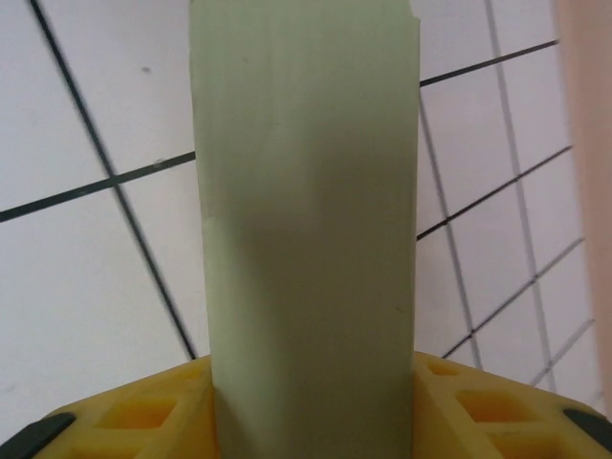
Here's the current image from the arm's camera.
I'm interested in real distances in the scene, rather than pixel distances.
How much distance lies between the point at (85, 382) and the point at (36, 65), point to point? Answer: 13.4 centimeters.
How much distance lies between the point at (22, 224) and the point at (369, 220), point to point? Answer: 14.8 centimeters.
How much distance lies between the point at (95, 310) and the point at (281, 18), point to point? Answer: 15.1 centimeters.
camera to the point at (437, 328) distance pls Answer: 28.5 centimeters.
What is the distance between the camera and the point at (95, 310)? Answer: 16.5 centimeters.
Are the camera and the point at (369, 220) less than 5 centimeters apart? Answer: No.
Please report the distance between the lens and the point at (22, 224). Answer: 15.0 centimeters.
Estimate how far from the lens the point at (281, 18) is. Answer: 6.6 centimeters.
